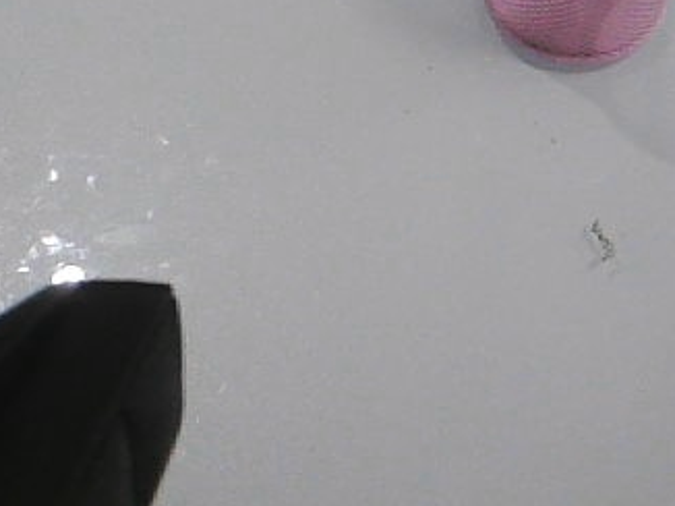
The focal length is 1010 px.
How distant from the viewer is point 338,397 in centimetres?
36.8

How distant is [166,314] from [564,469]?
26.4cm

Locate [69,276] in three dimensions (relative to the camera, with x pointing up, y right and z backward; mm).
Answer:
(-8, -100, -401)

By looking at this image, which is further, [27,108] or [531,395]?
[27,108]

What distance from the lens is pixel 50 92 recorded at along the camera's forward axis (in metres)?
0.440

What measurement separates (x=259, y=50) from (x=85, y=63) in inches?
2.91

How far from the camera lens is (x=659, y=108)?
0.407 metres

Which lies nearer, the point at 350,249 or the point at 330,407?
the point at 330,407

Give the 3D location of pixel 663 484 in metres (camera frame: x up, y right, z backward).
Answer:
(-0.077, 0.109, -0.343)

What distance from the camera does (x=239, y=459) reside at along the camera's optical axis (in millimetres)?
362

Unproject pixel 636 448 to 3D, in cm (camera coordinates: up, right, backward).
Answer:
(-6.7, 10.2, -34.9)

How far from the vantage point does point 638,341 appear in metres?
0.365

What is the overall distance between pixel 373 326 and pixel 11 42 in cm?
20.9

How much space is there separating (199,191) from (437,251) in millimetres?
98

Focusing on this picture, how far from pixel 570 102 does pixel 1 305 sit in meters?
0.234

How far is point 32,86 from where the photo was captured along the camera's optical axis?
442mm

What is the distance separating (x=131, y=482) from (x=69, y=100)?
1.174 ft

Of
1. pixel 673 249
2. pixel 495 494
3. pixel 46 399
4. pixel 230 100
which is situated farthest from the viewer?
pixel 230 100

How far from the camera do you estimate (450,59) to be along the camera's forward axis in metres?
0.428

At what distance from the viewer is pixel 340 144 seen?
415mm

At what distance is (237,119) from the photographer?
0.425 m

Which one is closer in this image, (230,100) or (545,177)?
(545,177)

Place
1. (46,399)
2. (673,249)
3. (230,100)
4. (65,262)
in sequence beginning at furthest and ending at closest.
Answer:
(230,100) > (65,262) > (673,249) > (46,399)
